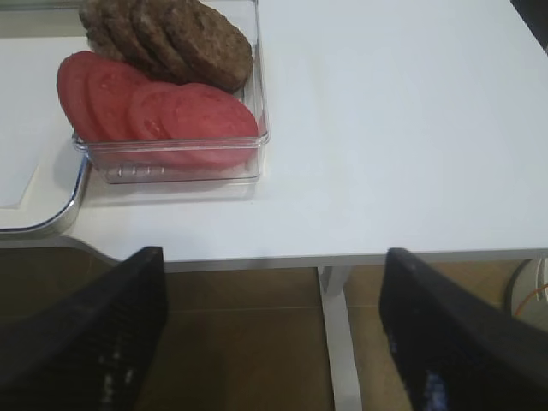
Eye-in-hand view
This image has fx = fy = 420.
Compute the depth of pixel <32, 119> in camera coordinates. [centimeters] 35.7 centimeters
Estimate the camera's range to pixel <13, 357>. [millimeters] 62 millimeters
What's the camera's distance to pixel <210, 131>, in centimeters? 32.2 centimeters
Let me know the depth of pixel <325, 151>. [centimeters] 34.9 centimeters
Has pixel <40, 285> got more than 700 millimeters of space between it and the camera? Yes
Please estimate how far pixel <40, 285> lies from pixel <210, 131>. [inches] 40.0 inches
